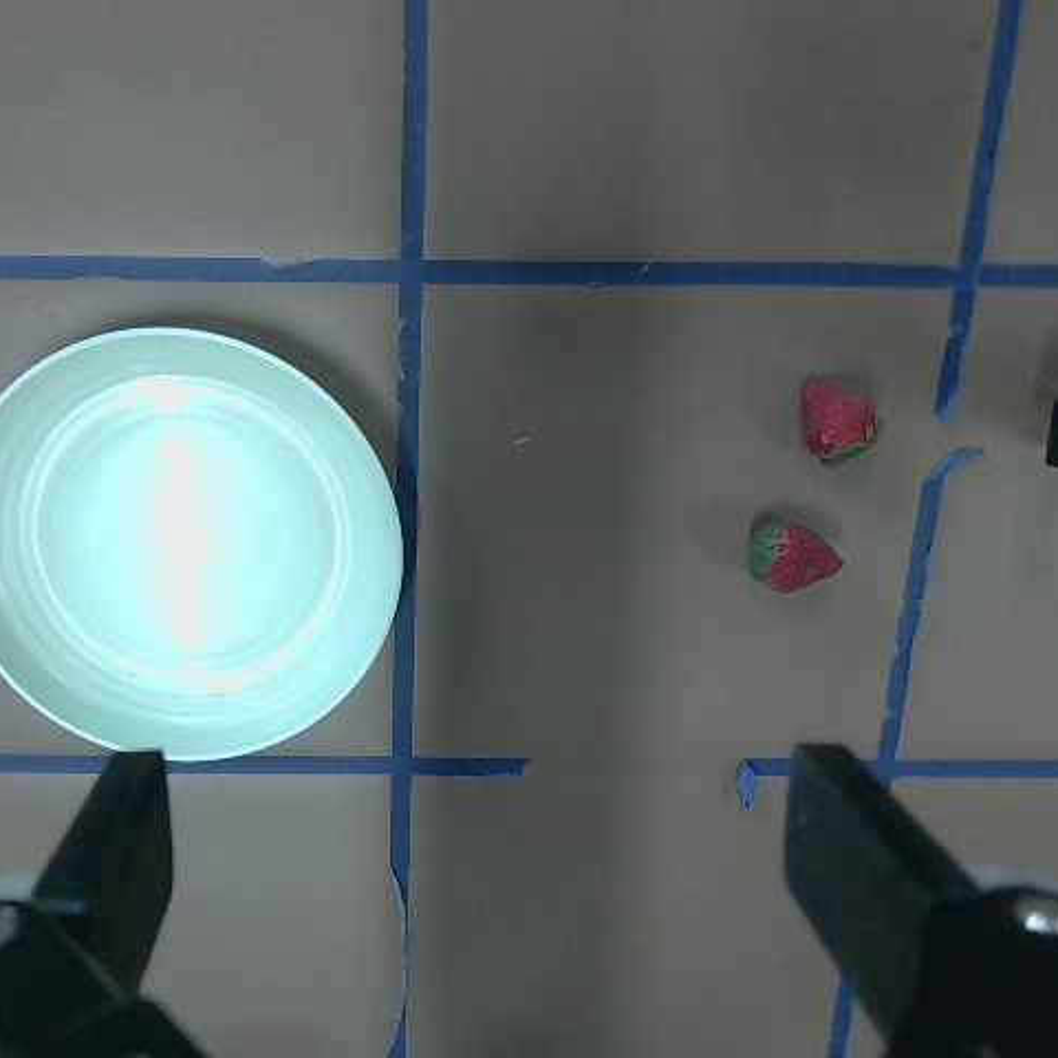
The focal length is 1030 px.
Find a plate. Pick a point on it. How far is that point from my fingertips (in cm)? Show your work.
Where the fingertips would meet: pixel (475, 775), depth ~ 15.9 cm
Plate: pixel (175, 541), depth ~ 46.6 cm
Ahead = object depth - fingertip depth = 46.6 - 15.9 = 30.7 cm
Right of the fingertips ~ -11.3 cm
Down from the fingertips ~ -3.1 cm
Straight-line distance = sqrt(ahead**2 + right**2 + down**2) = sqrt(30.7**2 + (-11.3)**2 + (-3.1)**2) = 32.9 cm
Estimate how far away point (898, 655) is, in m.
0.491
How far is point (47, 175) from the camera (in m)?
0.426
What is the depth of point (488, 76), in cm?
41.6
